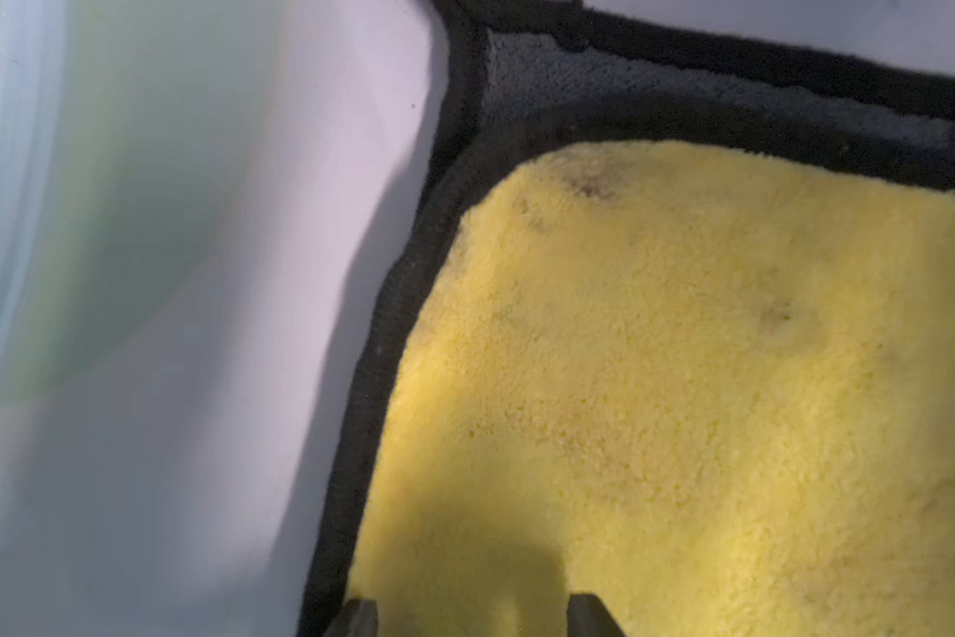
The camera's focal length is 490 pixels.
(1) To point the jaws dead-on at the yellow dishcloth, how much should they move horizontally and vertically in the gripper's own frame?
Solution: 6.3 cm to the right and 2.9 cm up.
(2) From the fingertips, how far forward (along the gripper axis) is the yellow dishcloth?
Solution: Around 1.8 cm forward.
